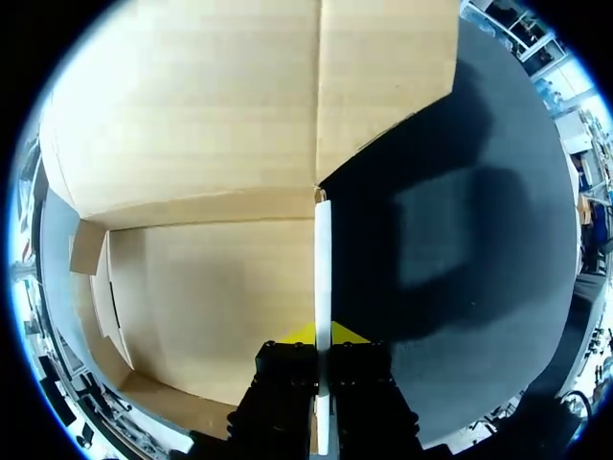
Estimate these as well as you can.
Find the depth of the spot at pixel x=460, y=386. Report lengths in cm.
The range from the camera to the spot at pixel x=460, y=386 is 11.4 cm.

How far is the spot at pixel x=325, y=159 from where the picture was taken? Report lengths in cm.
The estimated depth of the spot at pixel x=325, y=159 from the camera is 10.1 cm.

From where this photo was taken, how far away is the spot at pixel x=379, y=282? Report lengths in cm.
From the viewpoint of this photo, the spot at pixel x=379, y=282 is 11.0 cm away.

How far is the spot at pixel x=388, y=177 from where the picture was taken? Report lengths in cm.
The distance from the camera to the spot at pixel x=388, y=177 comes out to 10.9 cm.

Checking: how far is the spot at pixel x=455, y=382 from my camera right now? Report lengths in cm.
The camera is separated from the spot at pixel x=455, y=382 by 11.4 cm.

